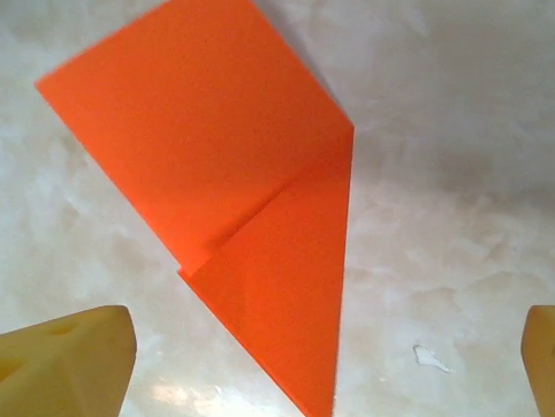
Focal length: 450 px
Prompt: To get the tool pointing straight at the orange sheet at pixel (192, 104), which way do I go and by how much (cm)?
Response: Left by 5.9cm, up by 0.8cm.

Prompt: How far in front of the tool tip does the orange sheet sit along the gripper's axis, ignoring sideways offset (cm)?
Response: 12.0cm.

